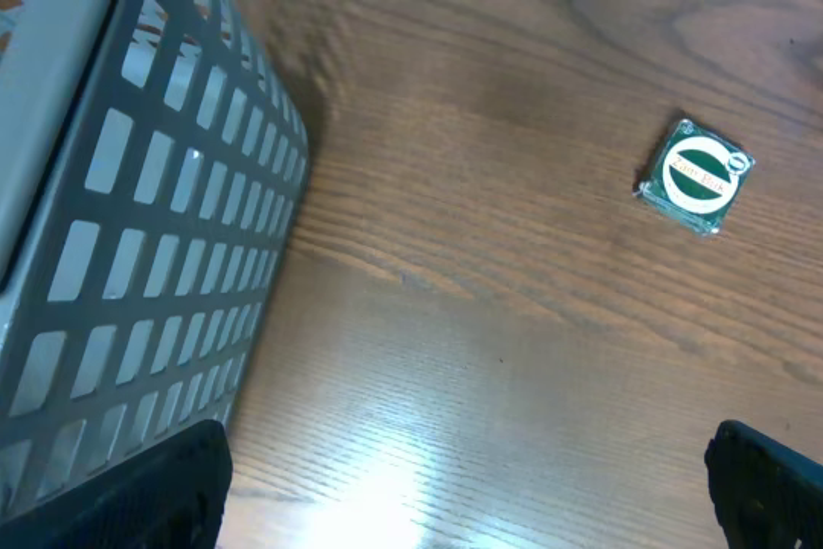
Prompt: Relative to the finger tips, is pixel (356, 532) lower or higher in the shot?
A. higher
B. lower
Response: B. lower

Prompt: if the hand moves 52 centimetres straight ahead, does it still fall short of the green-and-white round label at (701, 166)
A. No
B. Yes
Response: A. No

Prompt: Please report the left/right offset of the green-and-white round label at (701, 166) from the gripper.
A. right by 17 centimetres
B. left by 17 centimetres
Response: A. right by 17 centimetres

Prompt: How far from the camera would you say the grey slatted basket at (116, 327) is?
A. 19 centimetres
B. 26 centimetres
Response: A. 19 centimetres

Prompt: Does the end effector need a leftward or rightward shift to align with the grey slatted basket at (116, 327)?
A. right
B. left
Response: B. left

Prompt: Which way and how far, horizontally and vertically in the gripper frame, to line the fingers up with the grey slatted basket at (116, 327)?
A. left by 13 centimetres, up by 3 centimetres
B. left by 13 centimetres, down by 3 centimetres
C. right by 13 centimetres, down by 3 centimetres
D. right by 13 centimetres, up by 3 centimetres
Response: B. left by 13 centimetres, down by 3 centimetres

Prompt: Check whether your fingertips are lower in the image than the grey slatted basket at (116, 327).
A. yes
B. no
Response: A. yes

